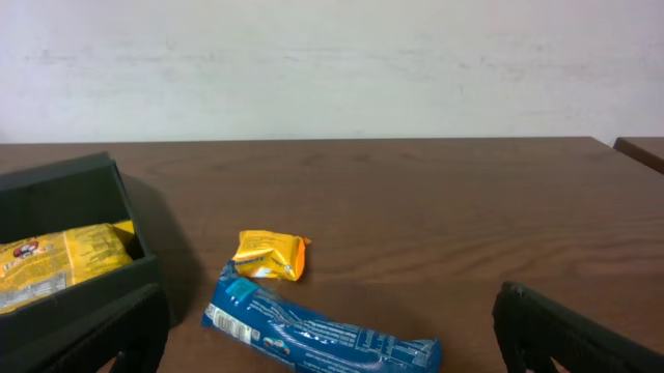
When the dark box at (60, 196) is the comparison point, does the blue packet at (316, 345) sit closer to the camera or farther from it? closer
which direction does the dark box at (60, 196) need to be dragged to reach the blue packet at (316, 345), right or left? right
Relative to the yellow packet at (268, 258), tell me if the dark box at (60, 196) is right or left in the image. left
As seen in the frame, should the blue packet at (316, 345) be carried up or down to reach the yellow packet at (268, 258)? up
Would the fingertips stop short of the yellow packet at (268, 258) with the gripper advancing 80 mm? yes
